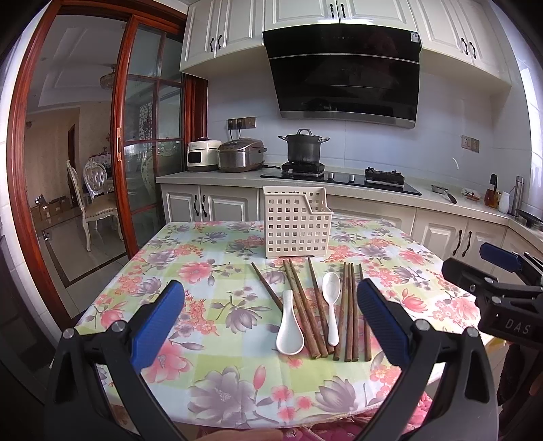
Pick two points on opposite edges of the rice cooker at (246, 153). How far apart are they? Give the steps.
Physical size ≈ 30.9 cm
Opposite edges: (217, 157), (264, 152)
Apparent size = sqrt((264 - 217)^2 + (157 - 152)^2) = 47 px
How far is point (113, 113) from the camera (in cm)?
91.9
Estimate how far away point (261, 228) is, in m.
0.63
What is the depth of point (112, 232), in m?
2.43
